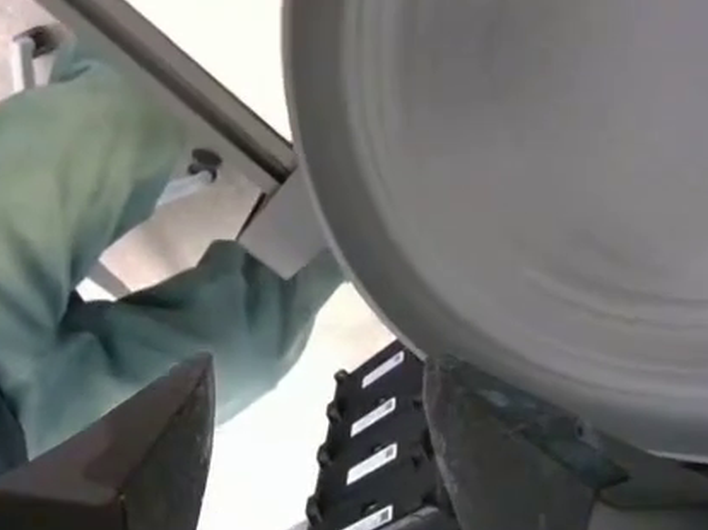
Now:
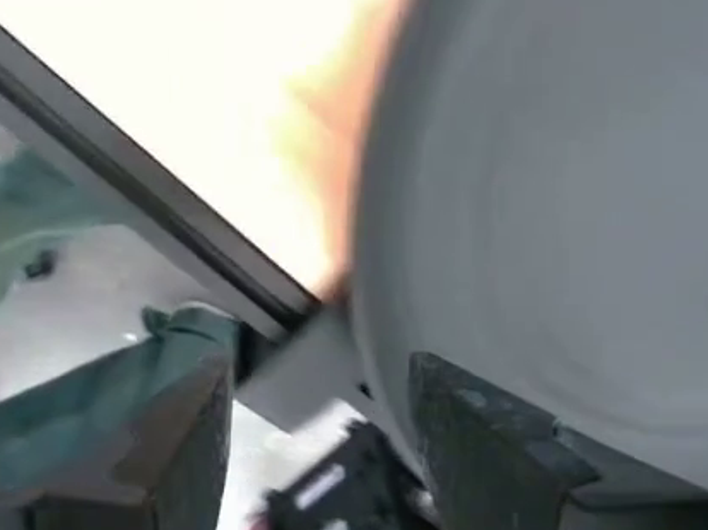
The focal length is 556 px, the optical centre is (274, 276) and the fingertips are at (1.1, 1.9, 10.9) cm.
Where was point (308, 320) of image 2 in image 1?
[292, 173]
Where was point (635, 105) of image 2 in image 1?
out of view
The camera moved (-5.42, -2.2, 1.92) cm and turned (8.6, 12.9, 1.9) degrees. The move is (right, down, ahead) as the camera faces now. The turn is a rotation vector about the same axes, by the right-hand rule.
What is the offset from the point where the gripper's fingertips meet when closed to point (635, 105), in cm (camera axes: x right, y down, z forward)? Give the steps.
Same point in image 1: out of view, so can't triangulate
Depth by eye ≈ 14.5 cm
Right of the camera = (x − centre x) × depth ÷ focal length = (635 − 274) × 14.5 ÷ 556 = 9.4 cm
Down from the camera = (y − centre y) × depth ÷ focal length = (105 − 276) × 14.5 ÷ 556 = -4.5 cm
From the fingertips = (right, down, depth) − fingertips = (9.4, -4.5, 14.5) − (1.1, 1.9, 10.9) = (8.3, -6.4, 3.6) cm
Between the fingers? no
